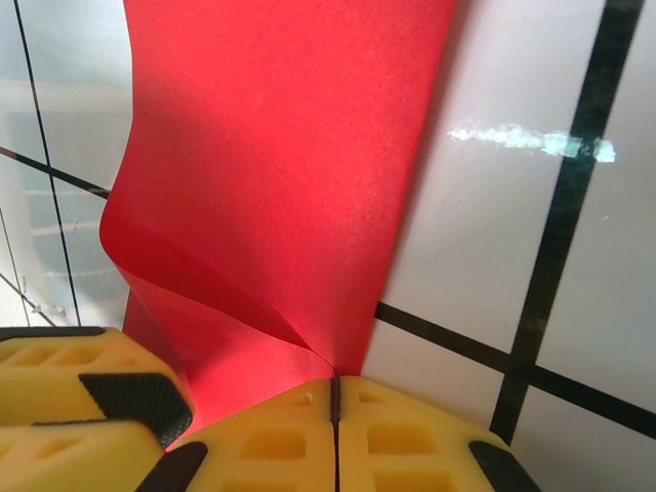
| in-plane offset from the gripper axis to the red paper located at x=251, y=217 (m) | 0.020 left and 0.036 up |
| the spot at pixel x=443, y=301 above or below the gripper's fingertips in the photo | above |
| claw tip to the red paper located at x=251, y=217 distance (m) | 0.047 |
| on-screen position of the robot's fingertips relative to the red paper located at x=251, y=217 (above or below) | below |
